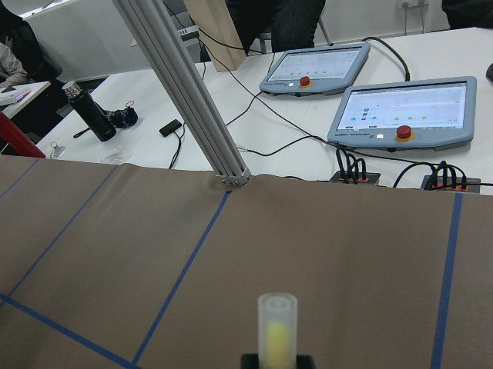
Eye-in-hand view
The z-distance from the camera to the dark bottle seen at <81, 100> is 1.2 m.
